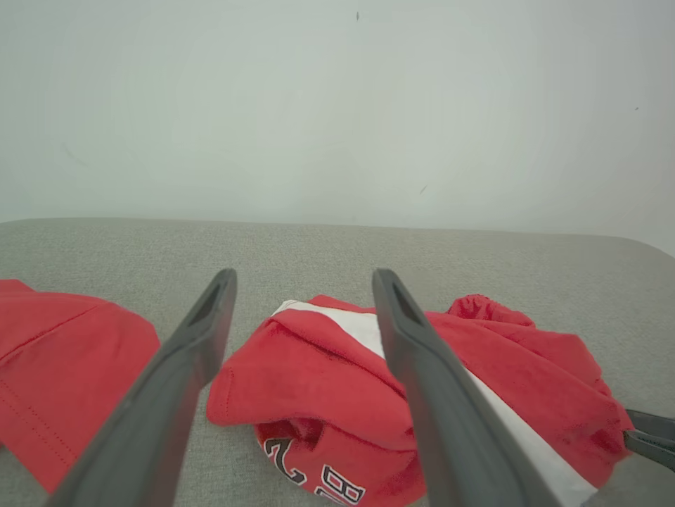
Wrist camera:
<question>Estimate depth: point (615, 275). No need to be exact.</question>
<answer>~0.46 meters.</answer>
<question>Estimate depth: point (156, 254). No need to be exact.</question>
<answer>~0.32 meters.</answer>
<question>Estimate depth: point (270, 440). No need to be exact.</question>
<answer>~0.18 meters.</answer>
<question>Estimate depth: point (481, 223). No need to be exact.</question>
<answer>~0.71 meters.</answer>
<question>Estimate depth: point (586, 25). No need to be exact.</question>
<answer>~0.55 meters.</answer>
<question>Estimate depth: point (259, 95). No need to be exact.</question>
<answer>~0.48 meters.</answer>
